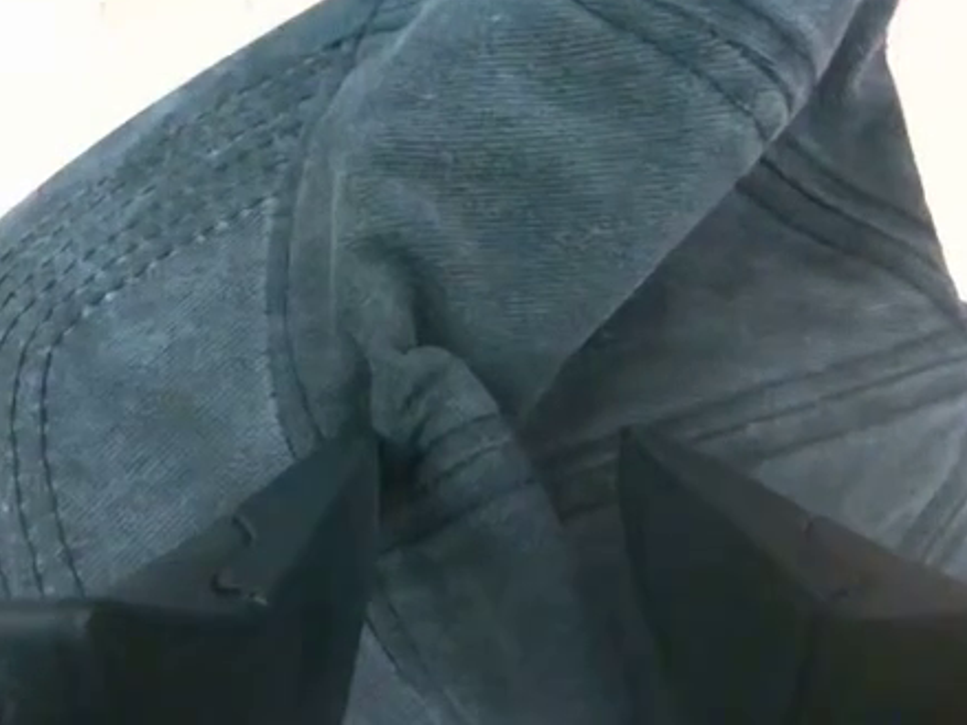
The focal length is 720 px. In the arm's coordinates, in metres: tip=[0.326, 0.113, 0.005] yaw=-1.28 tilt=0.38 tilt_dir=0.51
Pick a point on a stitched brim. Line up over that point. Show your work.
Stitched brim: pixel (27, 417)
Spot straight below the gripper: (505, 452)
Gap right in the picture ≈ -0.079 m
Gap up in the picture ≈ 0.004 m
Picture right, in the arm's axes = (cos(yaw), sin(yaw)) = (cos(-1.28), sin(-1.28)) = (0.287, -0.958)
Picture up, in the arm's axes = (-sin(yaw), cos(yaw)) = (0.958, 0.287)
Move = gap right · picture right + gap up · picture up = -0.079 · (0.287, -0.958) + 0.004 · (0.958, 0.287) = (-0.019, 0.077) m
New position = tip + move = (0.326, 0.113) + (-0.019, 0.077) = (0.307, 0.190) m
Distance to move = √((-0.019)² + 0.077²) = 0.079 m
Lined up to begin with (within 0.02 m)? 0.079 ≥ 0.02, so no
